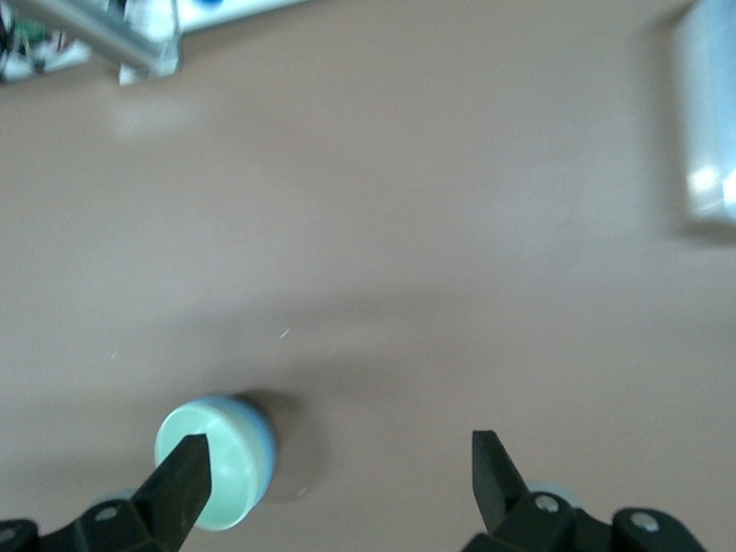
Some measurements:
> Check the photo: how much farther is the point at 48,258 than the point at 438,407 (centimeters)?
11.1 centimeters
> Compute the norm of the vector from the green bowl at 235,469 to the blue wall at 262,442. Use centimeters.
4.6 centimeters
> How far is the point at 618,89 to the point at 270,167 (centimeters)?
36.6 centimeters
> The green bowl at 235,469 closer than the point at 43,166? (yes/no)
yes
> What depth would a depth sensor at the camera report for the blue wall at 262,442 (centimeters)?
48.3 centimeters
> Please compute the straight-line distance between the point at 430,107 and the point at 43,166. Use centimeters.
51.2 centimeters
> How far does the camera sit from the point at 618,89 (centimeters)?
42.2 centimeters
